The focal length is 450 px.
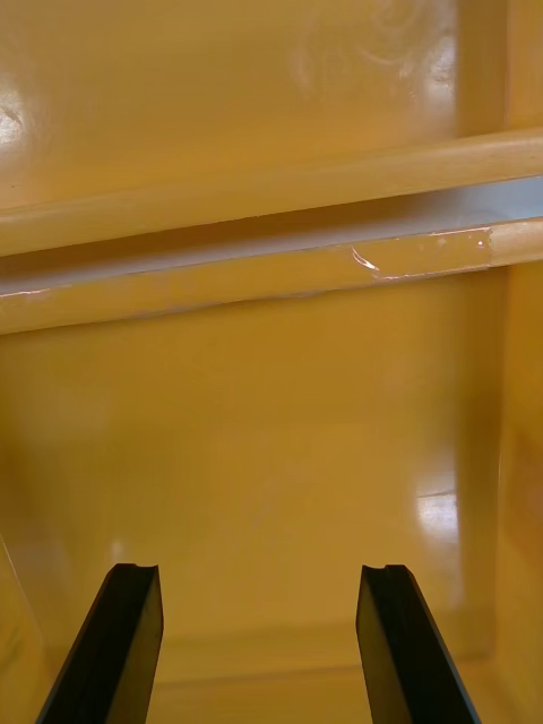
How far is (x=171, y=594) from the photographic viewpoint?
284mm

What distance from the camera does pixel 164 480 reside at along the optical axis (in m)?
0.26

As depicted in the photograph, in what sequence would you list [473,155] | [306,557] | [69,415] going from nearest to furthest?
[473,155], [69,415], [306,557]

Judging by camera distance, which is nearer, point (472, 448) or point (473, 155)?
point (473, 155)

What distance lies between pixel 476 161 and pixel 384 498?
18.6 cm

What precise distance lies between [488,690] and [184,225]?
34.6 centimetres

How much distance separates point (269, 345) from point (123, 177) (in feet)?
0.35

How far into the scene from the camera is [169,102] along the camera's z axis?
0.646ft

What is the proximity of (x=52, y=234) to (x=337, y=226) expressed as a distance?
12.2 centimetres

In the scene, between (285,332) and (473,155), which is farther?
(285,332)

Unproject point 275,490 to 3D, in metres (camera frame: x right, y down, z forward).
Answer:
(0.008, 0.075, 0.260)

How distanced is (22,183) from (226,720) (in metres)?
0.34

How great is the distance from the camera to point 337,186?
0.495 feet

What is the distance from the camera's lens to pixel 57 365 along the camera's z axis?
0.23 meters

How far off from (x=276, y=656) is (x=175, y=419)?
0.19 m

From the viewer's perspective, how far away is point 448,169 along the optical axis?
0.495 ft

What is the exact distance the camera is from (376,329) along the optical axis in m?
0.23

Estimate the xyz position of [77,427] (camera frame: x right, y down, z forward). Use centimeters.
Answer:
(-10.2, 3.6, 24.6)

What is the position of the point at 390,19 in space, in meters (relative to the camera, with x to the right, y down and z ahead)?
(0.055, -0.146, 0.188)

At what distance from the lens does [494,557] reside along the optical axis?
0.908ft

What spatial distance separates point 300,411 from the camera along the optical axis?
0.24 metres

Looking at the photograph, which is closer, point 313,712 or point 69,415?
point 69,415

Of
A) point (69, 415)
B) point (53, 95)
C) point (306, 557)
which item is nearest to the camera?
point (53, 95)
